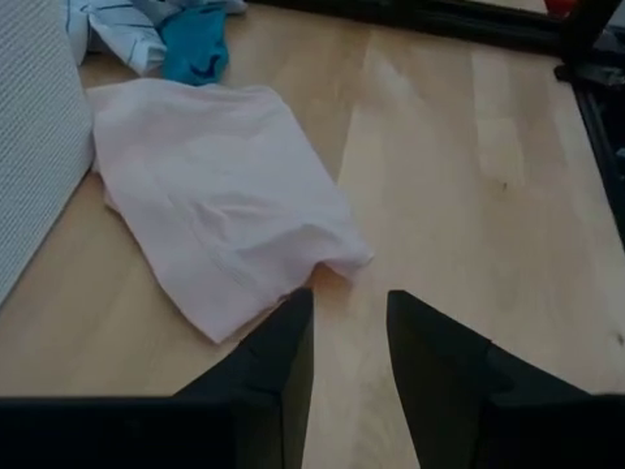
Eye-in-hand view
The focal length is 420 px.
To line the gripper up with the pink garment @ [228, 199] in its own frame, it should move 3.0 in to the left and 1.0 in down.
